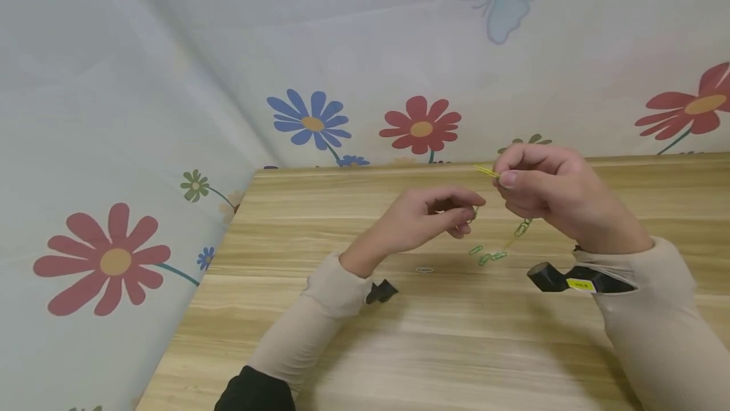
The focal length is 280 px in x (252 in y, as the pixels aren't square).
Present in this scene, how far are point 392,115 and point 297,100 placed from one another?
172 millimetres

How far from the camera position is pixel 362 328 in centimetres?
41.6

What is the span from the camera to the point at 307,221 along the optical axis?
0.564 meters

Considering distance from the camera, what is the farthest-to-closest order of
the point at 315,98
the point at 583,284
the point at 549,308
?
the point at 315,98 > the point at 549,308 > the point at 583,284

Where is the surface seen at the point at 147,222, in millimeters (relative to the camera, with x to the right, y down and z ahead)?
(-356, 27, 444)

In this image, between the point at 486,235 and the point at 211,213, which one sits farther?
the point at 211,213

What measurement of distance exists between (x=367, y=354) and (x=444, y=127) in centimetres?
44.1

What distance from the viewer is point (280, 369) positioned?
0.327 meters

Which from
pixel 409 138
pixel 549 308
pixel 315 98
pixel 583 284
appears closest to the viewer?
pixel 583 284

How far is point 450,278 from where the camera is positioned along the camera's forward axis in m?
0.456

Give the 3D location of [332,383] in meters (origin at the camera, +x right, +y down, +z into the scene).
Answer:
(-0.054, 0.264, 0.378)

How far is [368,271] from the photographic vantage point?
31.9 centimetres

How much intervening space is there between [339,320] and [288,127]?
41.8 centimetres

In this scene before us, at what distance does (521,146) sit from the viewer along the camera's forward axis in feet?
0.835

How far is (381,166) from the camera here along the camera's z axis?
637mm

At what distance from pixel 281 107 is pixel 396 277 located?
39.5 cm

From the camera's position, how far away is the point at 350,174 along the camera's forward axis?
2.040ft

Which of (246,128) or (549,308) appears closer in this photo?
(549,308)

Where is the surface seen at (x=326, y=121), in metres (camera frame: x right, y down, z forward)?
(-0.086, -0.179, 0.530)

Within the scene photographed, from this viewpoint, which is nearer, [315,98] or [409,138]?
[315,98]

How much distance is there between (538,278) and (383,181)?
0.363 metres

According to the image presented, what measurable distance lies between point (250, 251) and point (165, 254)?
13.7 centimetres

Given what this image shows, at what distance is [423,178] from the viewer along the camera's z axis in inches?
23.36
